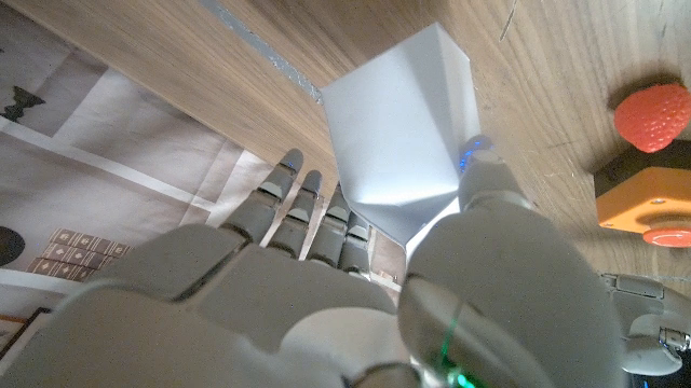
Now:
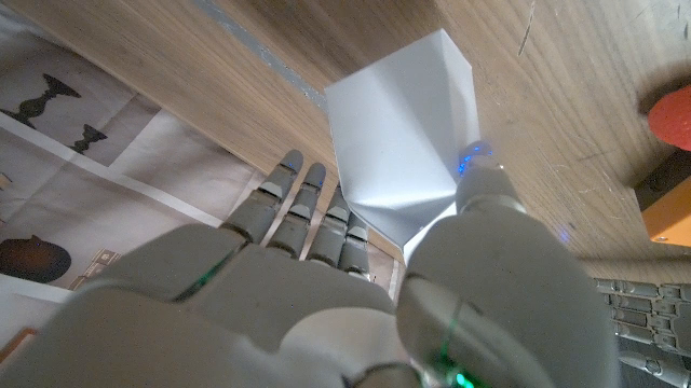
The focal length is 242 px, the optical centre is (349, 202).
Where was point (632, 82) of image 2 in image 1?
[605, 77]
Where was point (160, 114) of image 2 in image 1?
[108, 75]
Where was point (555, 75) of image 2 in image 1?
[534, 64]
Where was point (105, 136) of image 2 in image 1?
[42, 100]
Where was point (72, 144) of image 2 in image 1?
[3, 111]
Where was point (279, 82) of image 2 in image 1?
[243, 48]
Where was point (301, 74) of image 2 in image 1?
[269, 42]
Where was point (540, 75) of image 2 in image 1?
[519, 63]
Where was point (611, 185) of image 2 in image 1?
[574, 171]
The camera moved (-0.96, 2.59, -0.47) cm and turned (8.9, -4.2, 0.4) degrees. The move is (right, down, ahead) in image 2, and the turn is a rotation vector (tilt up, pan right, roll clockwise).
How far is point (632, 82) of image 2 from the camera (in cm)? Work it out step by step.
In image 1: (605, 77)
Lens distortion: small, but non-square pixels can throw off triangulation
Estimated depth: about 20.2 cm
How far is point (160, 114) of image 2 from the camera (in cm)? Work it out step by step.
In image 1: (108, 75)
Lens distortion: small, but non-square pixels can throw off triangulation
Estimated depth: about 43.4 cm
